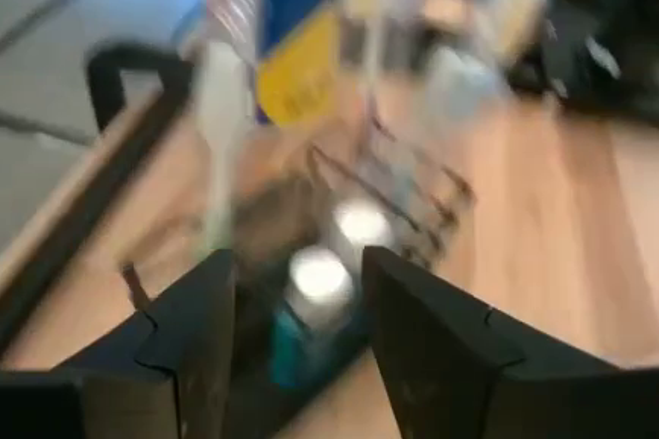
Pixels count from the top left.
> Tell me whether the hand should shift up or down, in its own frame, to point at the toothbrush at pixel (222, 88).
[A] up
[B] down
[A]
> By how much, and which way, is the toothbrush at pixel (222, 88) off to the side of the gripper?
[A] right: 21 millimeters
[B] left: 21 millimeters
[B]
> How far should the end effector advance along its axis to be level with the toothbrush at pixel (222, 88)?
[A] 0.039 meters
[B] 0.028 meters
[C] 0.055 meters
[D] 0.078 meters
[C]
